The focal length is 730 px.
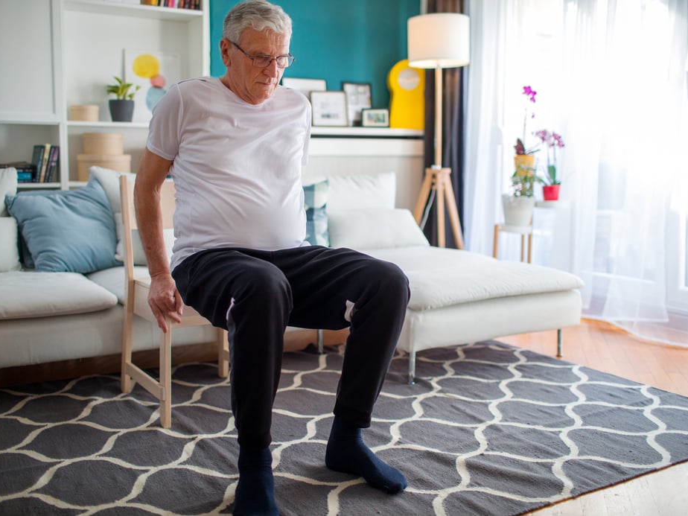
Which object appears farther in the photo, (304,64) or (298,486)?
(304,64)

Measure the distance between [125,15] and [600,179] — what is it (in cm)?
261

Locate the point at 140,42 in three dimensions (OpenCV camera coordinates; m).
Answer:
(-1.08, -1.14, 3.87)

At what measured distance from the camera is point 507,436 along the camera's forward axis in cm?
221

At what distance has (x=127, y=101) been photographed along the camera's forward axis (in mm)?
3674

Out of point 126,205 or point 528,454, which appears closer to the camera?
point 528,454

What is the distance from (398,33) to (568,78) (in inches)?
49.0

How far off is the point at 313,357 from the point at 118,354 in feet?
2.61

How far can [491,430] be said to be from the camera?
2.26 metres

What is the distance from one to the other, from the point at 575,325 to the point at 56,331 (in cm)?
208

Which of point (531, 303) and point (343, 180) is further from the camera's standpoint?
point (343, 180)

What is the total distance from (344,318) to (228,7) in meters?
2.80

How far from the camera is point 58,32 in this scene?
3427mm

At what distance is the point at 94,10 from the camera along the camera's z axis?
370 cm

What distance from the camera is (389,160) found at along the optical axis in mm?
4578

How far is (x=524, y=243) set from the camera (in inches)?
167

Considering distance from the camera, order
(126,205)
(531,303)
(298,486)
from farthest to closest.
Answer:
1. (531,303)
2. (126,205)
3. (298,486)

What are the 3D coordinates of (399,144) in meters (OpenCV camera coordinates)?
(0.35, -0.71, 4.59)

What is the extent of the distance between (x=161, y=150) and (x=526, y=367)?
5.88 feet

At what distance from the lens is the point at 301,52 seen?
4310 mm

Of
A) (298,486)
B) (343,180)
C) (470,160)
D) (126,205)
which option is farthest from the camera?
(470,160)

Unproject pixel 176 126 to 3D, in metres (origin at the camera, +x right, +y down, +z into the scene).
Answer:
(-0.42, -0.33, 1.84)

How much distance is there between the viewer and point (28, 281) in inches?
103
